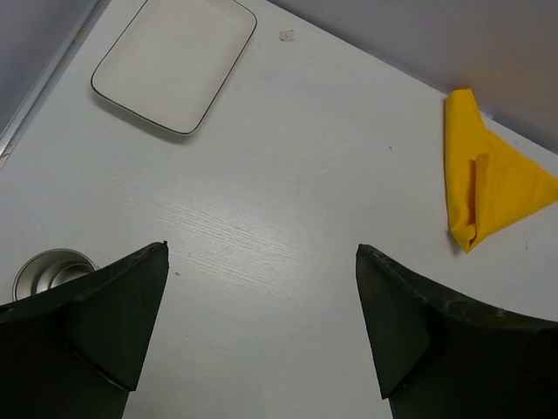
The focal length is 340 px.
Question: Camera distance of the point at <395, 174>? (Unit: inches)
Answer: Approximately 23.0 inches.

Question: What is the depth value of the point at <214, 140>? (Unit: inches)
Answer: Approximately 20.1 inches.

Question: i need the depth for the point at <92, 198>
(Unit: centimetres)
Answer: Approximately 44.5 centimetres.

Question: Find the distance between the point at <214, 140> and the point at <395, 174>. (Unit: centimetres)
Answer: Approximately 30.7 centimetres.

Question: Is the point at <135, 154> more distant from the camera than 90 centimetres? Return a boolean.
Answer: False

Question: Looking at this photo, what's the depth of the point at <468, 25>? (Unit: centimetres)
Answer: Approximately 54.1 centimetres.

